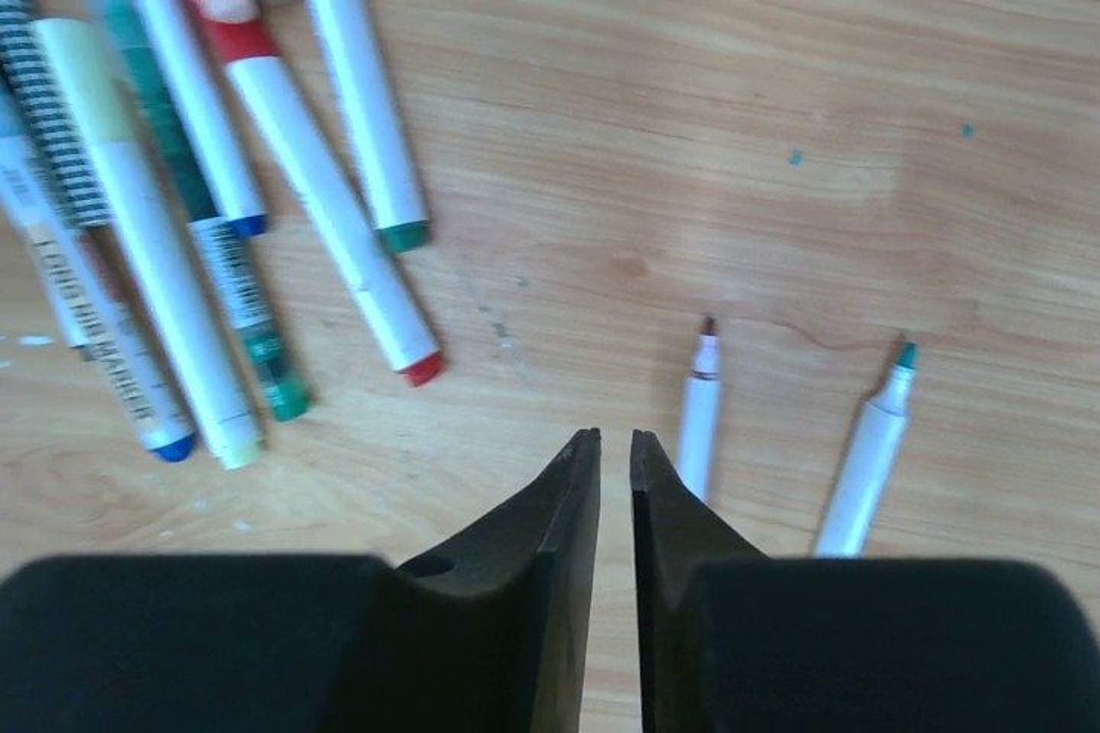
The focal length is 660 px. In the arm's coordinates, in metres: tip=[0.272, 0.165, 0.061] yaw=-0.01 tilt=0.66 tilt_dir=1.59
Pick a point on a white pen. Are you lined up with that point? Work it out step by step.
White pen: at (344, 29)
Going straight down, the gripper lands at: (625, 398)
Gap right in the picture ≈ -0.070 m
Gap up in the picture ≈ 0.098 m
Picture right, in the arm's axes = (cos(yaw), sin(yaw)) = (cos(-0.01), sin(-0.01)) = (1.000, -0.010)
Picture up, in the arm's axes = (-sin(yaw), cos(yaw)) = (0.010, 1.000)
Move = gap right × picture right + gap up × picture up = -0.070 × (1.000, -0.010) + 0.098 × (0.010, 1.000) = (-0.069, 0.099) m
Goal = tip + move = (0.272, 0.165) + (-0.069, 0.099) = (0.203, 0.264) m
Distance to move = √((-0.069)² + 0.099²) = 0.121 m
Lined up (within 0.02 m)? 0.121 ≥ 0.02, so no
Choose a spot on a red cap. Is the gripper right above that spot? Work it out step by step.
Red cap: at (420, 370)
Going straight down, the gripper lands at: (625, 398)
Gap right in the picture ≈ -0.057 m
Gap up in the picture ≈ 0.010 m
Picture right, in the arm's axes = (cos(yaw), sin(yaw)) = (cos(-0.01), sin(-0.01)) = (1.000, -0.010)
Picture up, in the arm's axes = (-sin(yaw), cos(yaw)) = (0.010, 1.000)
Move = gap right × picture right + gap up × picture up = -0.057 × (1.000, -0.010) + 0.010 × (0.010, 1.000) = (-0.057, 0.011) m
Goal = tip + move = (0.272, 0.165) + (-0.057, 0.011) = (0.215, 0.176) m
Distance to move = √((-0.057)² + 0.011²) = 0.058 m
Lined up (within 0.02 m)? 0.058 ≥ 0.02, so no
